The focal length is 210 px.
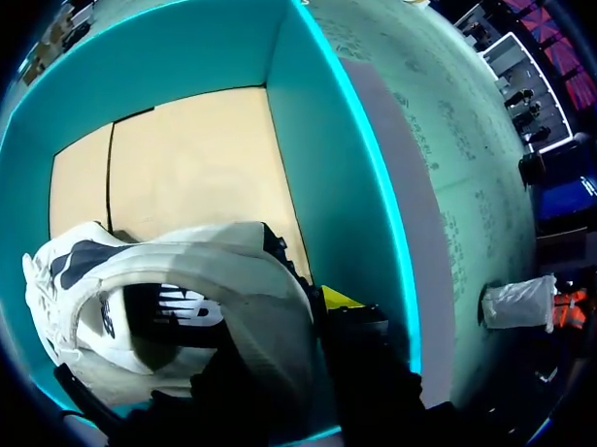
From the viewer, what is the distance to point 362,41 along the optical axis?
1402 mm

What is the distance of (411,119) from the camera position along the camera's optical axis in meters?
1.359

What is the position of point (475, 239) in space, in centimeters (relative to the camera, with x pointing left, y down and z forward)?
(-167.6, 18.4, 142.3)

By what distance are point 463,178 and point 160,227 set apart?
2180 millimetres

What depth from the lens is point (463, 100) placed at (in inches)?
71.01

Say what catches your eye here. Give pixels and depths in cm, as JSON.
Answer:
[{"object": "cardboard floor", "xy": [185, 155], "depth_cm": 18.5}]

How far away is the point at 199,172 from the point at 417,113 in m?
1.898

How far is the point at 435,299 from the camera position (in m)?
0.256

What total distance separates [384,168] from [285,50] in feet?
0.474

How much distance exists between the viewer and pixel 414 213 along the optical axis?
261mm

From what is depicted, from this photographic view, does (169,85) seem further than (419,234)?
No

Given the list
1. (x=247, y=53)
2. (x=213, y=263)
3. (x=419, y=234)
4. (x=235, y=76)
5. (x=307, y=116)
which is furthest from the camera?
(x=419, y=234)

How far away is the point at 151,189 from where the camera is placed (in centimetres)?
17.2

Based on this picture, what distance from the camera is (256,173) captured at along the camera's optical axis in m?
0.203

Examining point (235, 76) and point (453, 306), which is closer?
point (235, 76)

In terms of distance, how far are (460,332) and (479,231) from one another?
100.8 centimetres

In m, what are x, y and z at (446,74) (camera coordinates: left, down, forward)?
(-2.151, -2.165, 1.810)

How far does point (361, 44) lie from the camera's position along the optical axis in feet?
4.554
